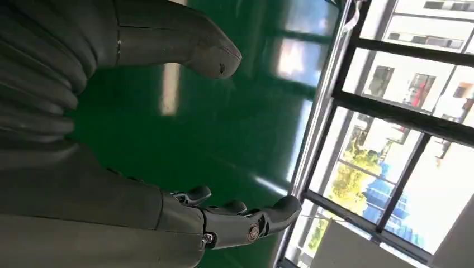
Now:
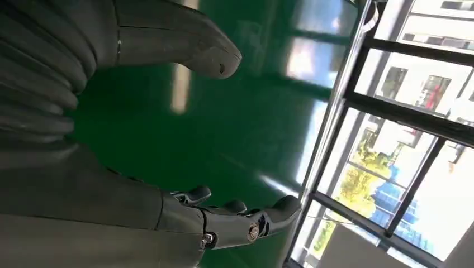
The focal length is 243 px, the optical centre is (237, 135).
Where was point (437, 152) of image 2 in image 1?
[423, 148]
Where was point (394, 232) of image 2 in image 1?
[385, 228]
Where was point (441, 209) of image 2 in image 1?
[430, 204]
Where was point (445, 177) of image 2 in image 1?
[433, 172]
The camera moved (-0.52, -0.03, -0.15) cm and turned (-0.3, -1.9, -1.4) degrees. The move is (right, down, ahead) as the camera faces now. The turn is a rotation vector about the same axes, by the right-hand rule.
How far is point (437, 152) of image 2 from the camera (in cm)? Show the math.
Match in image 1: (423, 148)
Lens distortion: small
With the camera's turn undone = (423, 148) rotated by (0.3, 1.9, 1.4) degrees = (436, 152)
Disparity in x = 436 - 437 = -1 px, too small to triangulate
Depth by eye ≈ 237.6 cm
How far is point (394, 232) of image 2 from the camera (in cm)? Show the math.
Match in image 1: (385, 228)
Lens distortion: small
With the camera's turn undone = (385, 228) rotated by (0.3, 1.9, 1.4) degrees = (394, 232)
Disparity in x = 394 - 394 = 0 px, too small to triangulate
Depth by eye ≈ 266.8 cm
